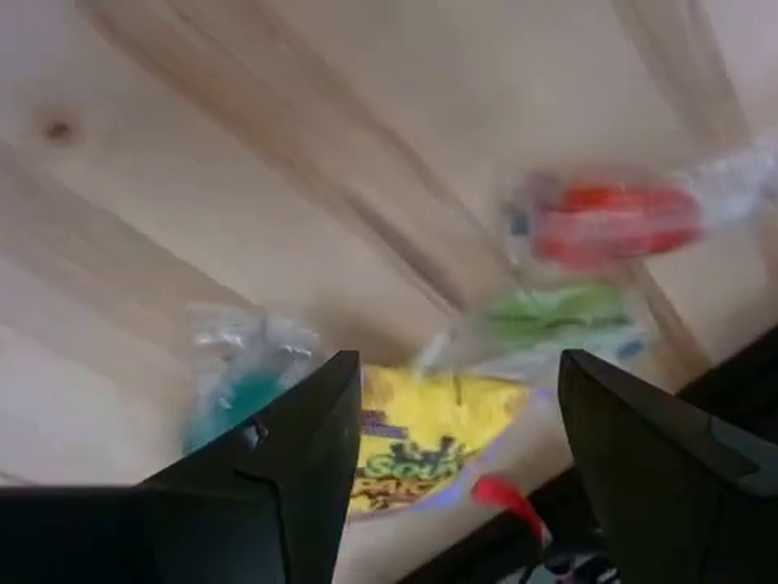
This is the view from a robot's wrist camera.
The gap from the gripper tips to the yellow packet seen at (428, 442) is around 56 millimetres.
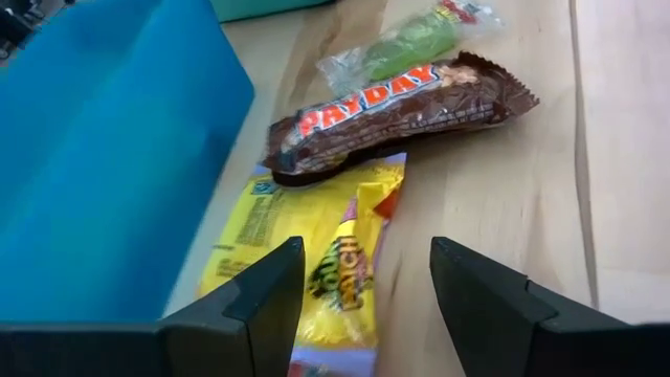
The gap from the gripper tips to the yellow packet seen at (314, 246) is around 19 millimetres.
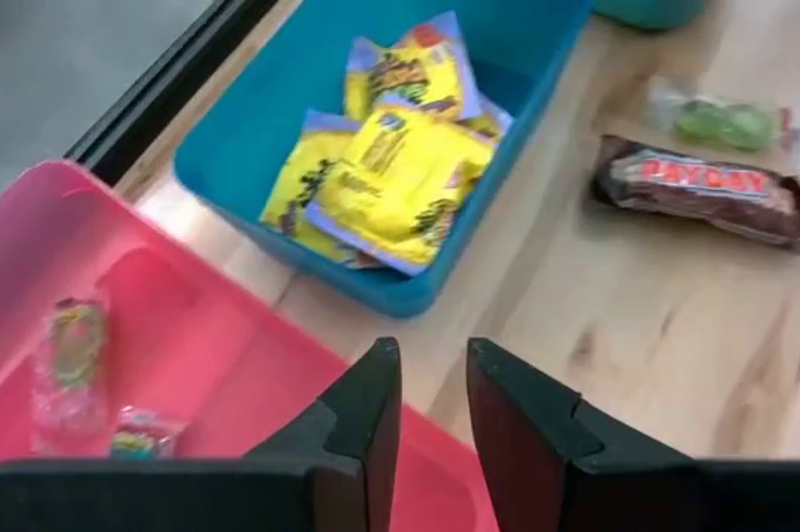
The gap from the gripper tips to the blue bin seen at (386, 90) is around 193 millimetres.
